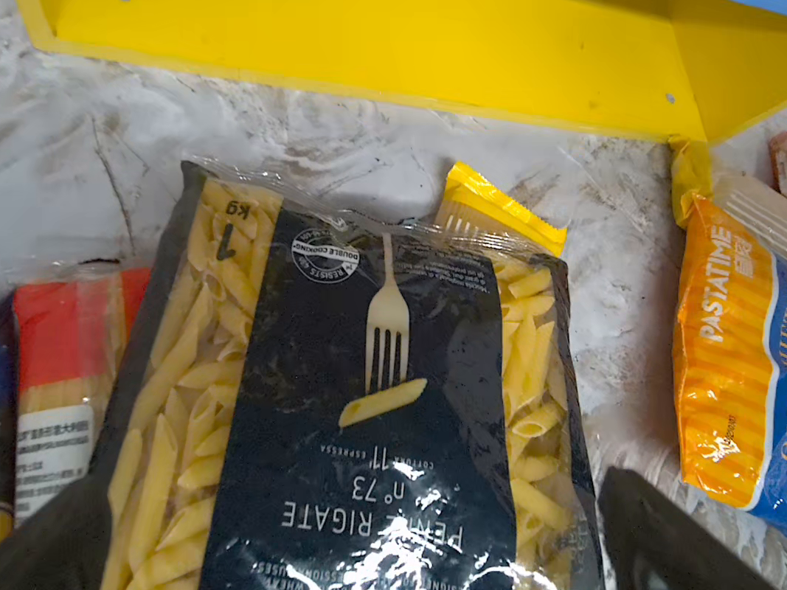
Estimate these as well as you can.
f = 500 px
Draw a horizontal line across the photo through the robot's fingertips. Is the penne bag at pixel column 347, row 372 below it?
no

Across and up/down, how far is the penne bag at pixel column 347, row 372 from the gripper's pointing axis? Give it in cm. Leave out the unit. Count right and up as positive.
[-0.2, -4.8]

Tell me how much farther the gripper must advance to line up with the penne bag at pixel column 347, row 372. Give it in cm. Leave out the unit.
8.9

